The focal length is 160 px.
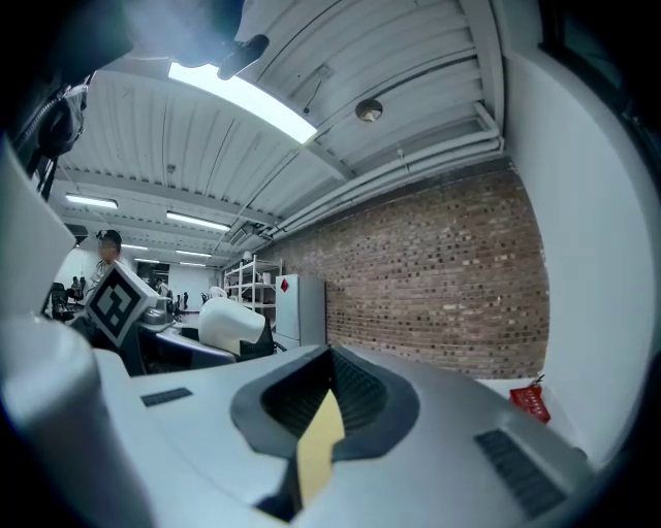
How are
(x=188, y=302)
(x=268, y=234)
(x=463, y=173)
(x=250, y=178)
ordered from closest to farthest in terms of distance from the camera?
(x=463, y=173) → (x=250, y=178) → (x=268, y=234) → (x=188, y=302)

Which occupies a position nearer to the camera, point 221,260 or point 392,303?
point 392,303

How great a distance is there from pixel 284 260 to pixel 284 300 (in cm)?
134.7

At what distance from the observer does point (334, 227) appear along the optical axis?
91.72 inches

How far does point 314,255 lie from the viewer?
2548 mm

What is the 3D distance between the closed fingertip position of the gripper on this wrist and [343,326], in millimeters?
2079

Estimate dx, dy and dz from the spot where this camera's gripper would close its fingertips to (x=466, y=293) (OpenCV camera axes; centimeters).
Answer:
(124.9, 20.4, 106.8)

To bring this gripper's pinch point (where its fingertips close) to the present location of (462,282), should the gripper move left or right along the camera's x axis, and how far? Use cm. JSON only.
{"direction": "right", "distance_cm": 122.2}

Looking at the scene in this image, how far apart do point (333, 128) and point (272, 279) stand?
9.655 feet

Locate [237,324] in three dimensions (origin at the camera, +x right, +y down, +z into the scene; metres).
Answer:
(-0.101, 0.062, 0.145)

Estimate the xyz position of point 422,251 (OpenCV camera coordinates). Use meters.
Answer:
(0.943, -0.152, 1.486)

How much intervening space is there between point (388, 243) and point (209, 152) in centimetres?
238.5

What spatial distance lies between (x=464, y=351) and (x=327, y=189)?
266.2 centimetres

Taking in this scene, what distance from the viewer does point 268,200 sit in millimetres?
2466

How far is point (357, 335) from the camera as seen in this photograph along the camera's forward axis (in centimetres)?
186.9

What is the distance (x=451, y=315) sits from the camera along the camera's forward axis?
4.055 feet

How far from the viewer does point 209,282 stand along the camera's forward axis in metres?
4.958

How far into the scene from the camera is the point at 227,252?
178.40 inches

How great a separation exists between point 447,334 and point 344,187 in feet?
6.326

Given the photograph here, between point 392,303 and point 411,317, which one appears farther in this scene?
point 392,303

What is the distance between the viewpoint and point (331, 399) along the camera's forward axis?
0.638 metres

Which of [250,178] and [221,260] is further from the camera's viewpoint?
[221,260]

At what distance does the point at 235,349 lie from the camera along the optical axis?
0.148m

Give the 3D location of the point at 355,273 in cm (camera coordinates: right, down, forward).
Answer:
(30.7, 10.5, 200.2)

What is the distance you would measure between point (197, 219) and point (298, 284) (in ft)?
7.199

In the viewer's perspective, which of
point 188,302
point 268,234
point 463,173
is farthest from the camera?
point 188,302

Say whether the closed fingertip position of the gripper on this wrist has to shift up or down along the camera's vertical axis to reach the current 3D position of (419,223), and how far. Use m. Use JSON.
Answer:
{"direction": "up", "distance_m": 0.513}
